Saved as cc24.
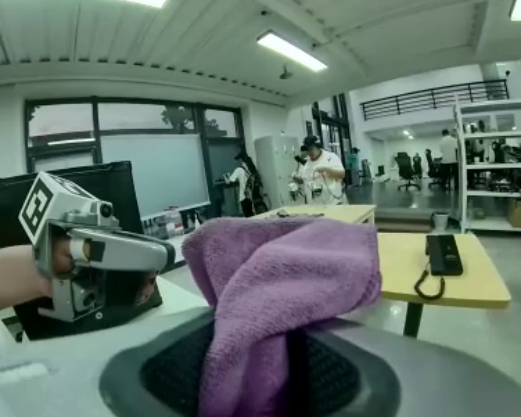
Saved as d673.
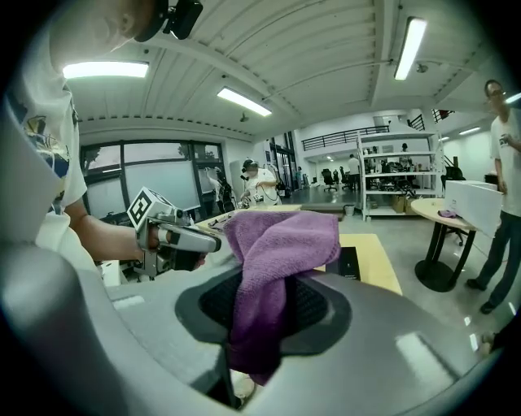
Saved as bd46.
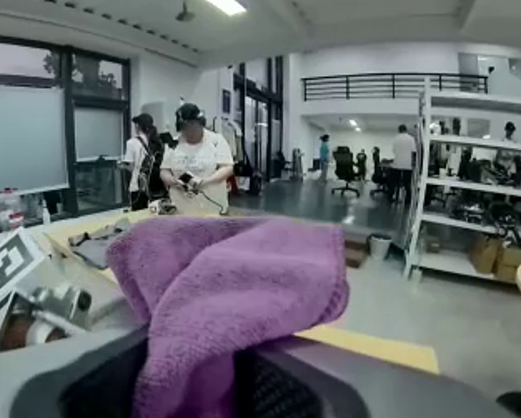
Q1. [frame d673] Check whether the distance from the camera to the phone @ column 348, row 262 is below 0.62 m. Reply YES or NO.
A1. YES

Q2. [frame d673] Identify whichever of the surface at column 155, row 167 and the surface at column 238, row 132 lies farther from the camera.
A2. surface at column 238, row 132

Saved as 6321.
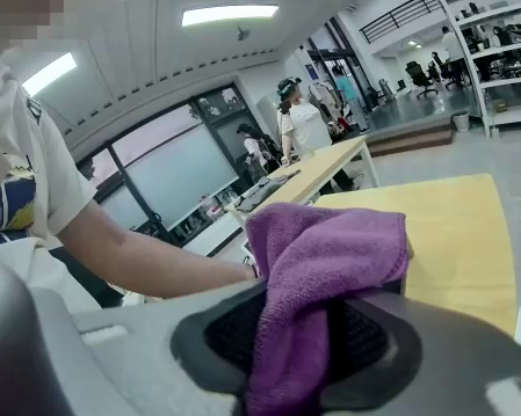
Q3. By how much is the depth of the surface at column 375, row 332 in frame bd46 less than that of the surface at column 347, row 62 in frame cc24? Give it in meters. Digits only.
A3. 0.89

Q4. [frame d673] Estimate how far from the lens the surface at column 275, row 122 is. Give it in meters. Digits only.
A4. 3.24

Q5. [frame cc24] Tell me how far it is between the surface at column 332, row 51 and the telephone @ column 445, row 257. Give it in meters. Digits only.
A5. 2.89

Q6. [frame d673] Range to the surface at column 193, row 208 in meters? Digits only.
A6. 2.92

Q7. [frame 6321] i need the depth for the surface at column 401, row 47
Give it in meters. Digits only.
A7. 3.58

